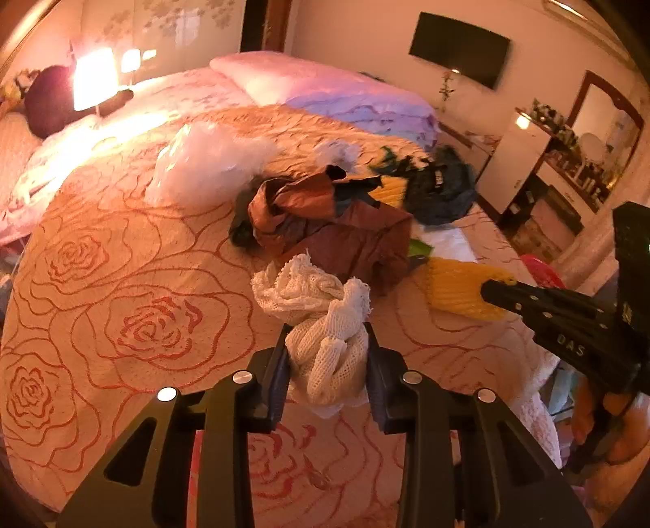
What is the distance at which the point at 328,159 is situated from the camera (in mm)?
219

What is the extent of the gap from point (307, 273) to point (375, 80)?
145.5 centimetres

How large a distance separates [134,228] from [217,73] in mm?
1796

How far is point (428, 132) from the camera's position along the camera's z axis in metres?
1.047

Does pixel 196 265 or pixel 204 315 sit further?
pixel 196 265

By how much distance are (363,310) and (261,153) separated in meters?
0.145

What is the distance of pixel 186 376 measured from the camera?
0.122 m

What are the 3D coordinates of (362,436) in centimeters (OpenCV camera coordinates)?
(2.2, 9.6, 12.2)

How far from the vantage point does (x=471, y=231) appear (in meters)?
0.270

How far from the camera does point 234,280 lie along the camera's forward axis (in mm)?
169

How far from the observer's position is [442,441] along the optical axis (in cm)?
4.4

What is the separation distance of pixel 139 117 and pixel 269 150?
104.1 cm

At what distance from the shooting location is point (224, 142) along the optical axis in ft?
0.564

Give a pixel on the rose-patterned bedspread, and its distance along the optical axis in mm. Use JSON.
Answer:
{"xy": [121, 284], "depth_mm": 143}

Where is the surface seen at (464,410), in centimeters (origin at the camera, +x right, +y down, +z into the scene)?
(4.3, 4.3, 5.9)

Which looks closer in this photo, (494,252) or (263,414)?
(263,414)

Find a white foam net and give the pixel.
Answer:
(321,325)

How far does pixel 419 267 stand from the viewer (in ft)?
0.700

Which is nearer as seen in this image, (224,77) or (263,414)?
(263,414)
